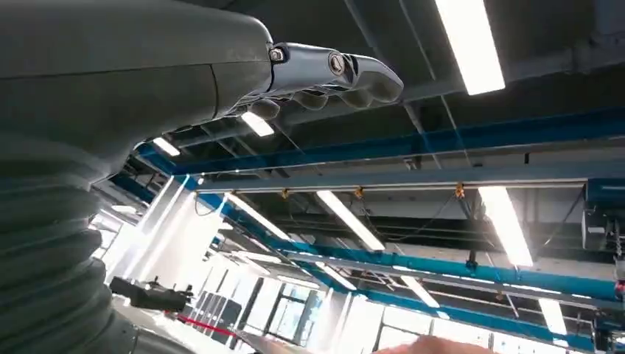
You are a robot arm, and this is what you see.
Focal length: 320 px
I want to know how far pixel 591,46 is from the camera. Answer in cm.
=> I'd say 149.6 centimetres.
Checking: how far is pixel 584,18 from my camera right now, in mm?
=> The depth is 1431 millimetres.
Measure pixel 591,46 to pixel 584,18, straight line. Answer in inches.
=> My estimate is 5.8 inches.
